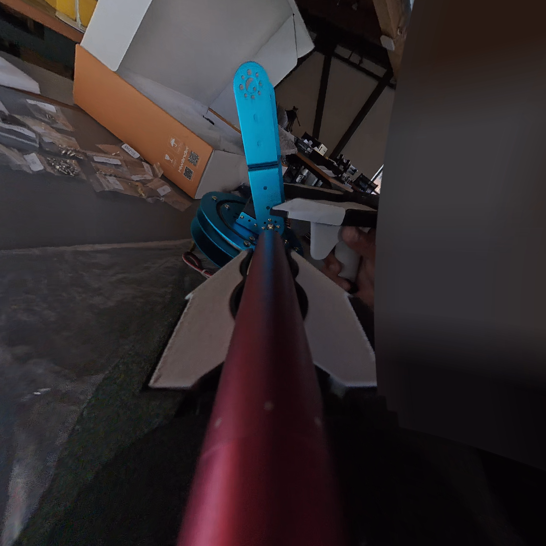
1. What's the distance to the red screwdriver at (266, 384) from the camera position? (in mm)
48
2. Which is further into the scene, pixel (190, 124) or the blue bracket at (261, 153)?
pixel (190, 124)
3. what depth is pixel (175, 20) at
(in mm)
394
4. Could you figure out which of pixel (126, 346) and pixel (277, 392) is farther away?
pixel (126, 346)
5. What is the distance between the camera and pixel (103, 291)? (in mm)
179
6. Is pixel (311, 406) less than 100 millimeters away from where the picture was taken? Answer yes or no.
Yes
